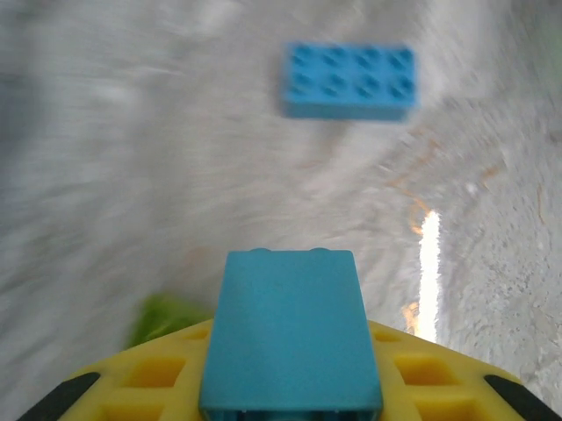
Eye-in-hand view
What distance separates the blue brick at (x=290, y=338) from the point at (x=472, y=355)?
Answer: approx. 13 centimeters
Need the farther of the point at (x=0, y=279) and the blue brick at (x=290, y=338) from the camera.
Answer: the point at (x=0, y=279)
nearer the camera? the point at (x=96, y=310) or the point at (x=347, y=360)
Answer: the point at (x=347, y=360)
